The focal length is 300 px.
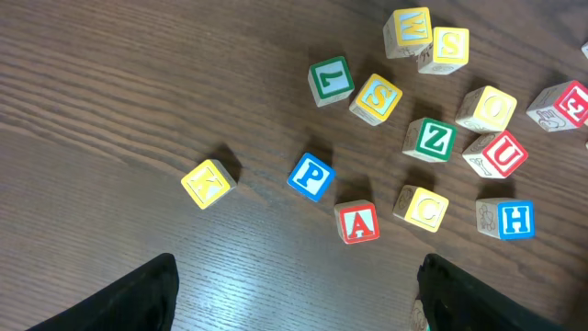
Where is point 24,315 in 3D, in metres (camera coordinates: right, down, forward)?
(-0.244, 0.135, 0.266)

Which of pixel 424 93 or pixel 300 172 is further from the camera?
pixel 424 93

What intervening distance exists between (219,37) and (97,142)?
0.146 meters

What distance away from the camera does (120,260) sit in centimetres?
26.8

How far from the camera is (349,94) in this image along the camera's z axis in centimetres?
25.7

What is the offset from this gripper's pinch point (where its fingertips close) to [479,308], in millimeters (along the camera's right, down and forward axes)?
(40, -3, -32)

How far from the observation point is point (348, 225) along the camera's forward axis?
0.797ft

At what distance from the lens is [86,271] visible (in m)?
0.268

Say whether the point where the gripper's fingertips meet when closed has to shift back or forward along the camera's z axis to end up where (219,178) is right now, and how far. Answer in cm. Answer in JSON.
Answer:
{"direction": "forward", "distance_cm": 14.5}

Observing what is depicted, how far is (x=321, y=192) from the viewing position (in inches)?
9.53

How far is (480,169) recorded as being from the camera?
0.265 m

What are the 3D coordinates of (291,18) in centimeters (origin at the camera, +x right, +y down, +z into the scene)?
(-0.4, -13.5, 27.4)

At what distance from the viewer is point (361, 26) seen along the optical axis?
275 mm

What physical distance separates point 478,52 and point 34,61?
40.9 centimetres

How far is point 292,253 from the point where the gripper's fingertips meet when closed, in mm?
183

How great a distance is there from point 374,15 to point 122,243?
312 mm

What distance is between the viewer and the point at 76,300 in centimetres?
26.7

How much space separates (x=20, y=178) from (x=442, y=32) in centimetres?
39.1

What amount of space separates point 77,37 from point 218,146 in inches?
6.42

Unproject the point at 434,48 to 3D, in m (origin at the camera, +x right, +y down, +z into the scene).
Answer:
(0.114, -0.098, 0.246)

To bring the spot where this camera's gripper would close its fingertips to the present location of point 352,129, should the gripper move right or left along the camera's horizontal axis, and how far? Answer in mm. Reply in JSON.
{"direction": "right", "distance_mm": 52}

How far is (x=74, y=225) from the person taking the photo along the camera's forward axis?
0.268 metres

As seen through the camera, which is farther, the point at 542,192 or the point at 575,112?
the point at 542,192

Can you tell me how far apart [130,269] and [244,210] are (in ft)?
0.386

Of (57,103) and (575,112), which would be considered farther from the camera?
(57,103)
